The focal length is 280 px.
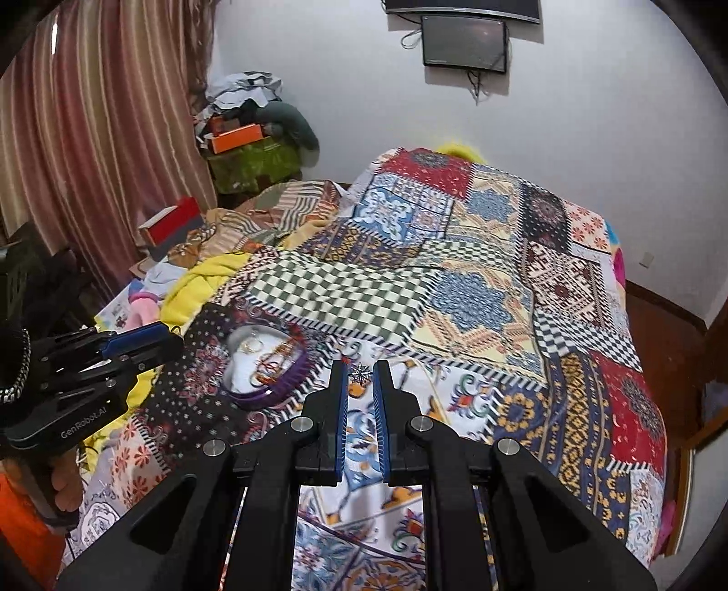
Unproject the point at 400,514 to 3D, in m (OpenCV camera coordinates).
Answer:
(0.040, 0.189, 0.192)

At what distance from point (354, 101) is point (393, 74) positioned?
0.286 metres

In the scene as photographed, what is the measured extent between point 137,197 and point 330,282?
64.72 inches

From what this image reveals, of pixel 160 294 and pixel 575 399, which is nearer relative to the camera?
pixel 575 399

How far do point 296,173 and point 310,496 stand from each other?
1877 millimetres

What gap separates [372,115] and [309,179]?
2.182ft

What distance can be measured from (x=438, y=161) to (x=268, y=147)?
1.142 meters

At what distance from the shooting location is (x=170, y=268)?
2.394ft

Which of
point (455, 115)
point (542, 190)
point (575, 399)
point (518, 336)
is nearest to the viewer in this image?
point (575, 399)

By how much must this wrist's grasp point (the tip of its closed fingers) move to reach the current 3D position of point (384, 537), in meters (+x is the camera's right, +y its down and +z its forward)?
(0.025, 0.167, 0.047)

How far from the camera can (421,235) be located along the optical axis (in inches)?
23.45

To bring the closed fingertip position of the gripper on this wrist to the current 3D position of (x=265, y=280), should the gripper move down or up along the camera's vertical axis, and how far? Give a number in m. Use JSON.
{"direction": "up", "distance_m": 0.067}

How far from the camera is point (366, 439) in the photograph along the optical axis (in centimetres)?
25.7

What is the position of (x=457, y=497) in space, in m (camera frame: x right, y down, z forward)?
(0.024, 0.045, 0.050)

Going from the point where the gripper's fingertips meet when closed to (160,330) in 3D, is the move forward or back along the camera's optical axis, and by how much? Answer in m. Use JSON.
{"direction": "forward", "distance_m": 0.045}

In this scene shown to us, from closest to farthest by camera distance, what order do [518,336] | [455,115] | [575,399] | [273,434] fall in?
[273,434] < [575,399] < [518,336] < [455,115]

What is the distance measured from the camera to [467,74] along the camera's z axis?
92.6 centimetres

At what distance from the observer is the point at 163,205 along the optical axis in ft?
4.687

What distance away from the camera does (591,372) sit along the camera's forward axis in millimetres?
239

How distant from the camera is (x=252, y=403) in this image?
0.893 feet

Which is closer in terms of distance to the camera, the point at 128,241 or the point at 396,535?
the point at 396,535

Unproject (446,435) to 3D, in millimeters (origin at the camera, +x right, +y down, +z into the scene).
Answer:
(26, 39, 72)

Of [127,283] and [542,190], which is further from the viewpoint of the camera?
[127,283]

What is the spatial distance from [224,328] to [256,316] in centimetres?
4.9

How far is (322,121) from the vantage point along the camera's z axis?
1459mm

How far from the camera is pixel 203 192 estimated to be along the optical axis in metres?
1.549

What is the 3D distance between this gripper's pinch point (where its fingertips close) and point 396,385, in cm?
15.9
